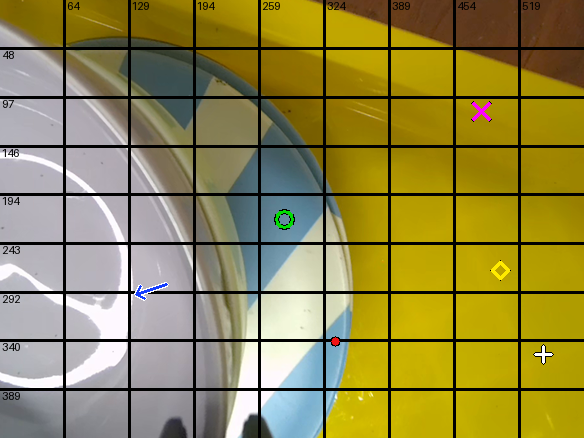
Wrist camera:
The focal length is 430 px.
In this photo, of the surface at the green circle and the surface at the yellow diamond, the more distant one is the surface at the yellow diamond.
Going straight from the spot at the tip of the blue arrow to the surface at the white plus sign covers 197 millimetres.
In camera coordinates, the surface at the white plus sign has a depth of 232 millimetres.
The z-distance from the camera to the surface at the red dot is 182 millimetres.
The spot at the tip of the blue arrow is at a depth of 127 millimetres.
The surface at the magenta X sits 126 millimetres from the camera.
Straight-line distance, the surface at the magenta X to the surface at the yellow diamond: 120 millimetres.
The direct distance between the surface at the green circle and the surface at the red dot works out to 50 millimetres.
